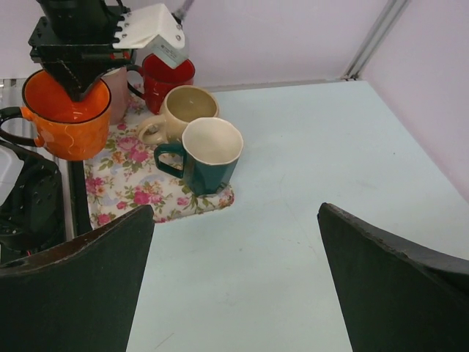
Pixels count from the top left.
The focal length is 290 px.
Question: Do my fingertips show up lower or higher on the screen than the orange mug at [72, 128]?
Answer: Lower.

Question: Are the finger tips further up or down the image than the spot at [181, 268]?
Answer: Up.

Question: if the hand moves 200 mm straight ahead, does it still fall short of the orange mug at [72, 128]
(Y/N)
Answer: N.

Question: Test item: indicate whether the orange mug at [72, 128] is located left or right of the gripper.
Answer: left

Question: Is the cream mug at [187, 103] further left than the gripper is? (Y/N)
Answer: Y.

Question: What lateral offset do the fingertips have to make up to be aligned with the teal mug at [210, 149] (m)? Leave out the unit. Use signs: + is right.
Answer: -0.037

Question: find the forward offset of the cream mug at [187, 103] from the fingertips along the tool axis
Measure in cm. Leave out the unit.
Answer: 32.0

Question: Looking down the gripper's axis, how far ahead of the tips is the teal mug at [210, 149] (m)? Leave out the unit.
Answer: 0.205

